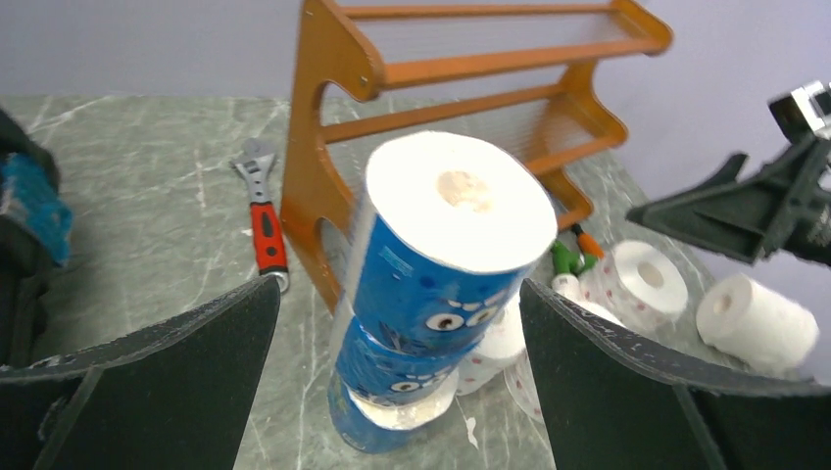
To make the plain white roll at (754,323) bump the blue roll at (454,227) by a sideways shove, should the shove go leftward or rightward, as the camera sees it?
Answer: Leftward
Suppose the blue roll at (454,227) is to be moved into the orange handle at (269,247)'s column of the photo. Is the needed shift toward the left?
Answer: Yes
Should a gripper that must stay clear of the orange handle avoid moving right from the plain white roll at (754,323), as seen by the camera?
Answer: No
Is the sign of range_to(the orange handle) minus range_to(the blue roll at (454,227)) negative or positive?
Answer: Positive
